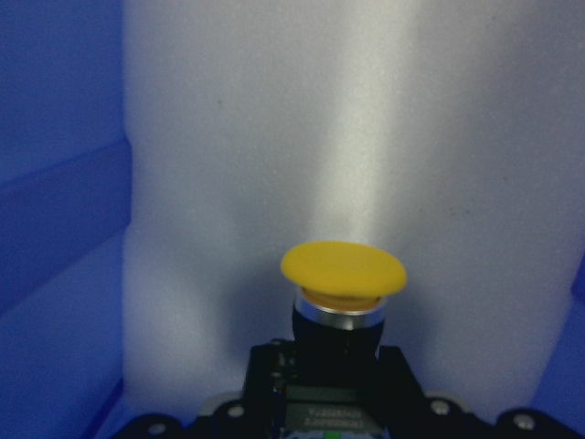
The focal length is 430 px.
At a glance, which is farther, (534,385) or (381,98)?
(534,385)

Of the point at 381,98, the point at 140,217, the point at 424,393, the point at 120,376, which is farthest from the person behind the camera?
the point at 120,376

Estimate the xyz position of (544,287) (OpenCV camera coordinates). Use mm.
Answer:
(96, 26, 163)

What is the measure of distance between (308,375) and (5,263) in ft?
0.303

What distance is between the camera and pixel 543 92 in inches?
5.55

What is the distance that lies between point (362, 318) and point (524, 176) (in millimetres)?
78

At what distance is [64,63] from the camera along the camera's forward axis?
11.8 cm

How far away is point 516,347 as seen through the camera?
0.173 metres

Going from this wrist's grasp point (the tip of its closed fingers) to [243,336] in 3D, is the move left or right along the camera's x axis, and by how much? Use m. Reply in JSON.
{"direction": "left", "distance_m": 0.033}

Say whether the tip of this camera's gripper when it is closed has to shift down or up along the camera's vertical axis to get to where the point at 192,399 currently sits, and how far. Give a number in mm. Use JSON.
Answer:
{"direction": "down", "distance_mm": 24}

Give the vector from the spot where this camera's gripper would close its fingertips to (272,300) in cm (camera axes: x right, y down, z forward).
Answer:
(-2.1, -2.4, 1.4)

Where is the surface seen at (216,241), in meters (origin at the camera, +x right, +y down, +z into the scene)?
(-0.031, 0.009, 0.168)

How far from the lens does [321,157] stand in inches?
6.06

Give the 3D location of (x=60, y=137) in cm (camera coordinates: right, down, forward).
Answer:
(-6.7, -2.3, 12.1)

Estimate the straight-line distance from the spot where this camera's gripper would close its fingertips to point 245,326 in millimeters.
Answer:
40

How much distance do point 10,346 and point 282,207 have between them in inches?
3.73

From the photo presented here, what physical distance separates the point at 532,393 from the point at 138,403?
0.174m

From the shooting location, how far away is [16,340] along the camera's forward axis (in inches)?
4.63

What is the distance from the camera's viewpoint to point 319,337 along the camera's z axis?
0.138 metres

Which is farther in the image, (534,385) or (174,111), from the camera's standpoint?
(534,385)

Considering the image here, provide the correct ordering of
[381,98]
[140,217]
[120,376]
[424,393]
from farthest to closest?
[120,376], [140,217], [381,98], [424,393]

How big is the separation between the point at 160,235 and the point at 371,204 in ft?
0.273

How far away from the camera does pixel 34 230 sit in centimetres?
11.3

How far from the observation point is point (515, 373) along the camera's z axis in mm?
177

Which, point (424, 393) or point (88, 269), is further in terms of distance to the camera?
point (88, 269)

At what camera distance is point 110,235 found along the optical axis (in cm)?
15.4

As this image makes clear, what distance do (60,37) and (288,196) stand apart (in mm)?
86
